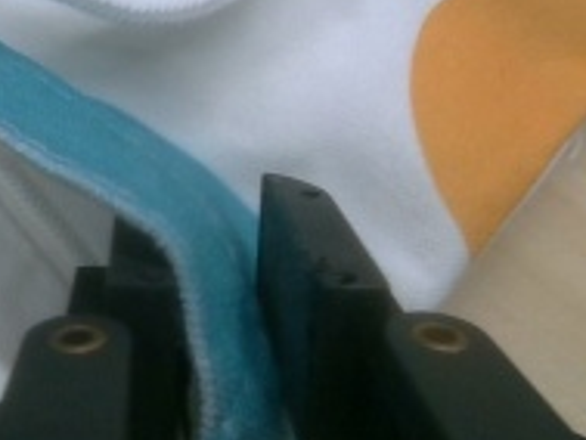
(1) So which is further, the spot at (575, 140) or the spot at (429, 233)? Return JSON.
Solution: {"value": "spot at (575, 140)"}
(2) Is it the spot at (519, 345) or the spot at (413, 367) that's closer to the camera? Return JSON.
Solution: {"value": "spot at (413, 367)"}
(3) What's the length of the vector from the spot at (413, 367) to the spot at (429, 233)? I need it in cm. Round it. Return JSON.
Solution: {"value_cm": 8}
